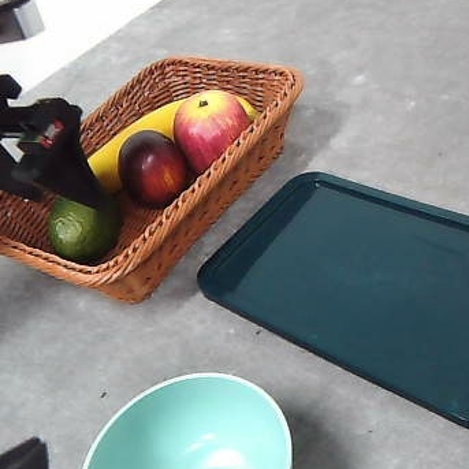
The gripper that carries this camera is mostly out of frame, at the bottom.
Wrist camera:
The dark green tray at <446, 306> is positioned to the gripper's right.
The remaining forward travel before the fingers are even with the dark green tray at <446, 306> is 29.8 cm.
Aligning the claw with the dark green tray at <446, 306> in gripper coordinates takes 12.0 cm right and 8.3 cm down.
